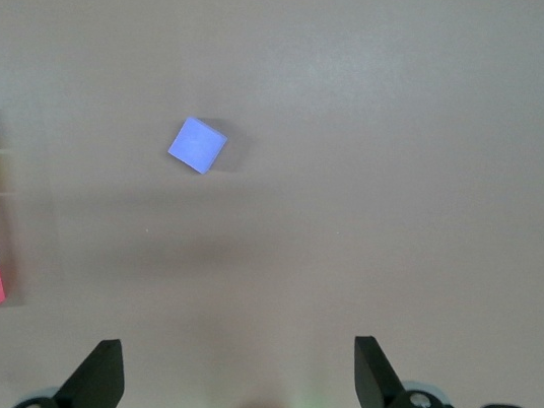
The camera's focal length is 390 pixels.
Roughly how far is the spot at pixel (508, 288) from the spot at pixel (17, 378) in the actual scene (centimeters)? 88.1
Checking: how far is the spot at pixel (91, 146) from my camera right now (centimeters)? 61.3
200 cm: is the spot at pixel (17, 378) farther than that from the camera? No.
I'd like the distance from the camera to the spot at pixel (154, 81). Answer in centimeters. 59.3
